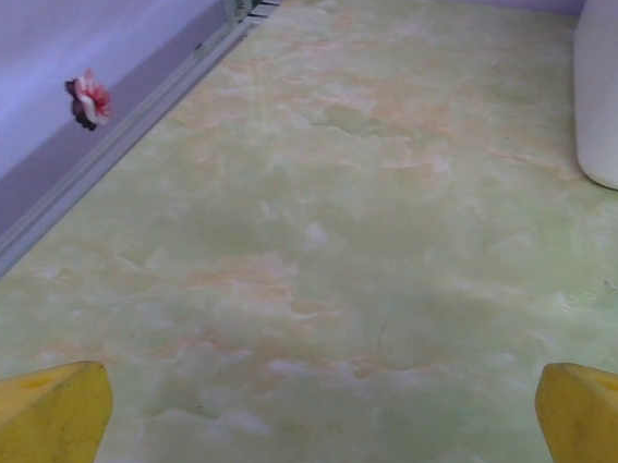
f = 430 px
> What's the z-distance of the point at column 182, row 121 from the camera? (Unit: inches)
It's about 11.3 in away.
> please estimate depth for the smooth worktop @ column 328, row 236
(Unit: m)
Maybe 0.217 m.
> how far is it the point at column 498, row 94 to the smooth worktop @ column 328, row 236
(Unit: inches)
About 6.9 in apart.
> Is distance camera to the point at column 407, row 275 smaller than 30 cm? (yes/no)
Yes
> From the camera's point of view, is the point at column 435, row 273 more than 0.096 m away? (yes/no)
Yes
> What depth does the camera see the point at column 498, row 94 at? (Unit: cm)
Looks like 29.4 cm.
